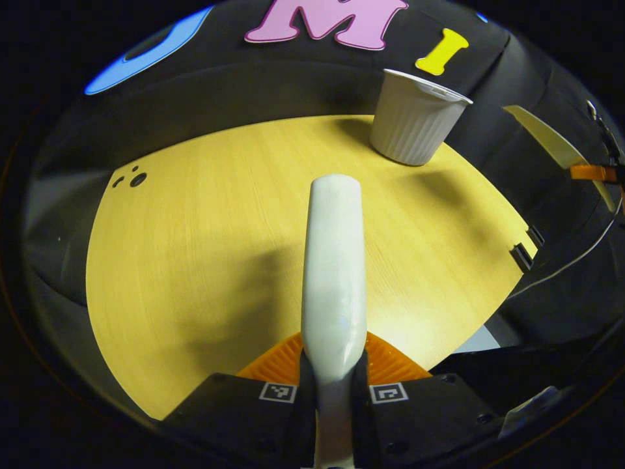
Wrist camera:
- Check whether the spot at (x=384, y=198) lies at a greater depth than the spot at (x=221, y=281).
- Yes.
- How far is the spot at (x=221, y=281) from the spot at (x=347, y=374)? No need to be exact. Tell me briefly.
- Around 0.23 metres.
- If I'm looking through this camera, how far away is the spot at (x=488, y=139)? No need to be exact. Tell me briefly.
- About 0.49 metres.
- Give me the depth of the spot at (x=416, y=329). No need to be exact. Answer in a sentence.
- The camera is 0.24 metres from the spot at (x=416, y=329).
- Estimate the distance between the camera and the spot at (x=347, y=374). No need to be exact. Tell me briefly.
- Roughly 0.08 metres from the viewpoint.
